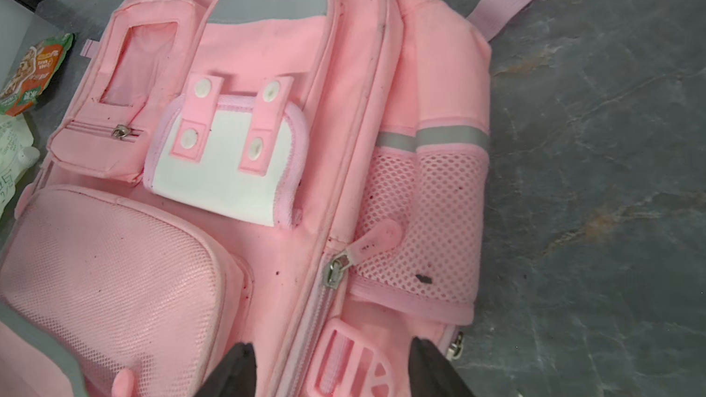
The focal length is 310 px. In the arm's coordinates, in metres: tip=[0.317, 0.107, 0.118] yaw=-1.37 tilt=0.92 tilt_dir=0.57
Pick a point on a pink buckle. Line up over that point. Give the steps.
Pink buckle: pixel (350, 378)
Where the gripper would land: (384, 335)
Offset right in the image ≈ -0.014 m
Offset up in the image ≈ -0.015 m
Image right, in the arm's axes = (cos(yaw), sin(yaw)) = (cos(-1.37), sin(-1.37)) = (0.199, -0.980)
Image up, in the arm's axes = (-sin(yaw), cos(yaw)) = (0.980, 0.199)
Move = offset right × image right + offset up × image up = -0.014 × (0.199, -0.980) + (-0.015) × (0.980, 0.199) = (-0.017, 0.011) m
Target = tip + move = (0.317, 0.107) + (-0.017, 0.011) = (0.300, 0.118) m
Length of the move = √((-0.017)² + 0.011²) = 0.02025 m
Lined up to begin with (within 0.02 m)? 0.02025 ≥ 0.02, so no
